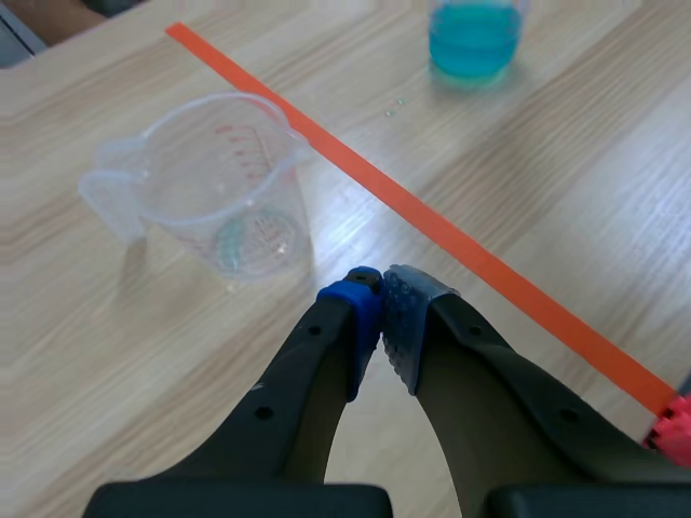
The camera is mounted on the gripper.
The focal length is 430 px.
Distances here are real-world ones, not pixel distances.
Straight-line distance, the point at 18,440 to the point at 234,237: 17.7 cm.
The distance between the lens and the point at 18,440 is 24.4 cm.
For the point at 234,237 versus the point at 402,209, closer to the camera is the point at 234,237.
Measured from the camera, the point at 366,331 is 10.9 cm away.
